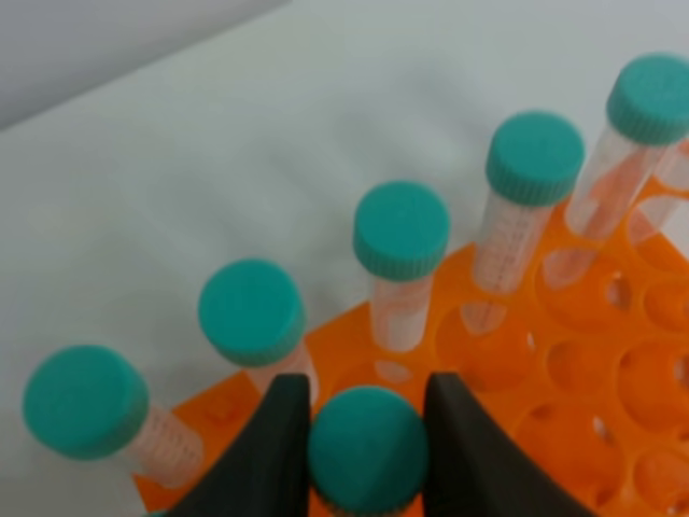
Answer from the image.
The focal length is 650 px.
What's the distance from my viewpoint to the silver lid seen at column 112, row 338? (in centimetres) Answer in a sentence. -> I can't see the silver lid here.
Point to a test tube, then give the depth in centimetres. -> column 368, row 446, 10.4 cm
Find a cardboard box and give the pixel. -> I can't find the cardboard box in this picture.
